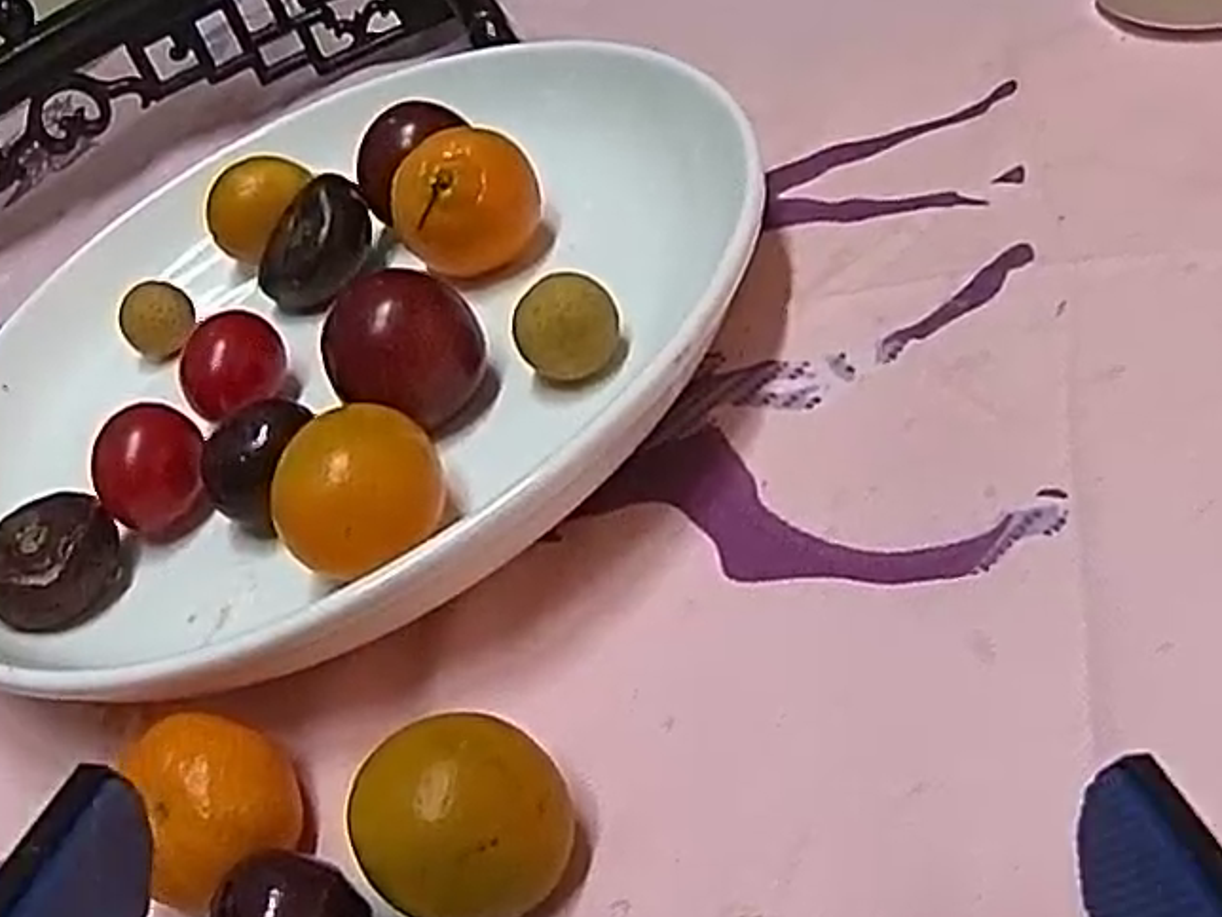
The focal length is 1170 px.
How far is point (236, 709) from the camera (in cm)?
24.0
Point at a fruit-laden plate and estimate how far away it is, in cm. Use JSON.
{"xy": [644, 152], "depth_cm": 32.2}
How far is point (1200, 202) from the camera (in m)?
0.256
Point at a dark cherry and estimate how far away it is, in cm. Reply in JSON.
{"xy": [54, 555], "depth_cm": 25.9}
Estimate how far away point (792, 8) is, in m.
0.406
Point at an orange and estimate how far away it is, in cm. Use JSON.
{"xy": [359, 486], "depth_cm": 22.7}
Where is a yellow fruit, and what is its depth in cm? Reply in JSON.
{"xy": [454, 813], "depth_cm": 17.4}
